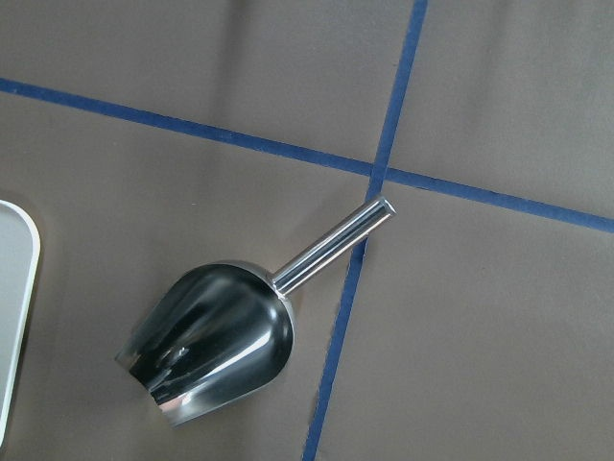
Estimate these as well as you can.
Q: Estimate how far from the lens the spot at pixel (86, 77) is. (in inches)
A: ~13.4 inches
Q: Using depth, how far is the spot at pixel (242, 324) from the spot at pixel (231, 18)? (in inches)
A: ~8.9 inches
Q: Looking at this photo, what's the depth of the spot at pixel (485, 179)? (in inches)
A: ~13.1 inches
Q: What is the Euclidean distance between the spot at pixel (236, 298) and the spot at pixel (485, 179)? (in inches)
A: ~8.1 inches
